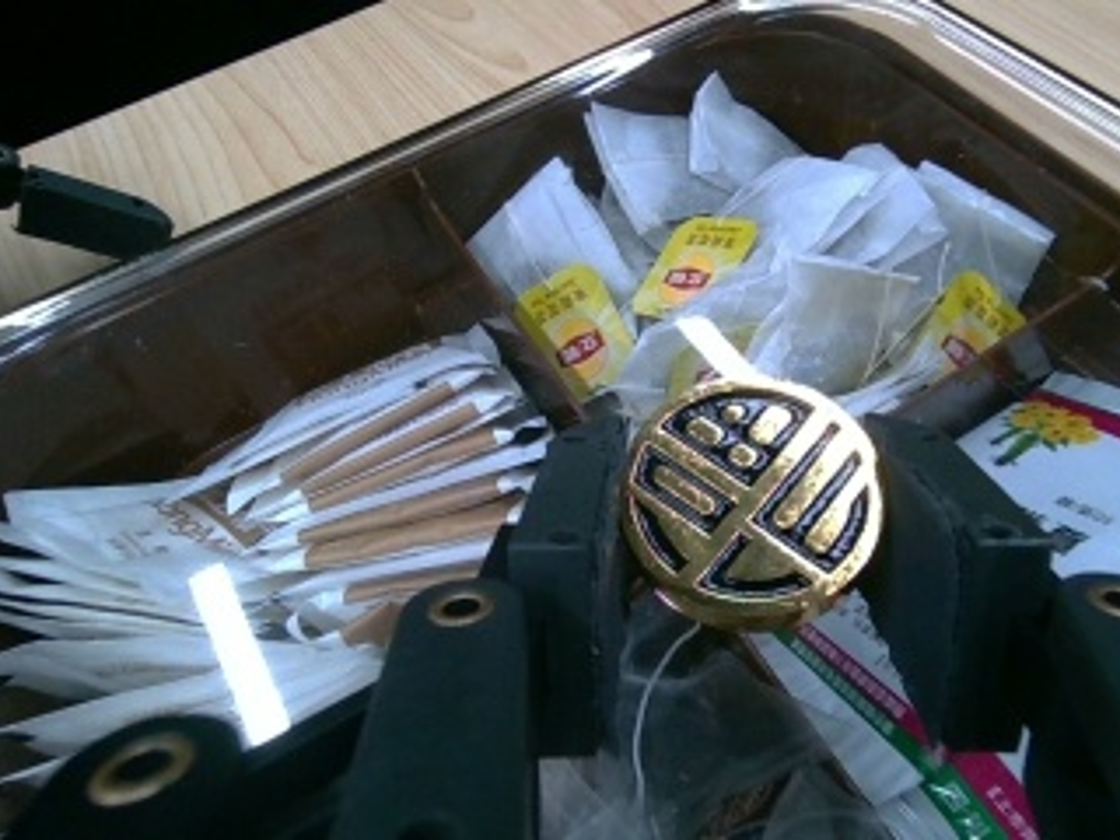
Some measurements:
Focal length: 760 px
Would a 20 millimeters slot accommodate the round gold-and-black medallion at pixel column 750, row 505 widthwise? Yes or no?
no
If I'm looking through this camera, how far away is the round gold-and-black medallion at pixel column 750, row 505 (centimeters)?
8.9 centimeters
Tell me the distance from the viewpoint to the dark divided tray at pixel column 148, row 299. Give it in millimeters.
180 millimeters
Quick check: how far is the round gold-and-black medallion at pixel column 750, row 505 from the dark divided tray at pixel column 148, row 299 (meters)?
0.166 meters
